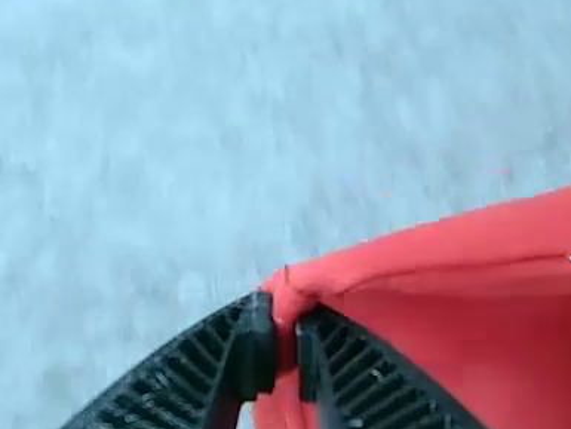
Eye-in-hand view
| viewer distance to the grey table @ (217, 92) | 351 millimetres |
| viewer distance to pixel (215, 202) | 315 millimetres |
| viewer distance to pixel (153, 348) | 283 millimetres |
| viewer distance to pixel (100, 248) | 317 millimetres |
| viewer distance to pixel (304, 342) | 122 millimetres |
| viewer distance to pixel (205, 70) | 362 millimetres |
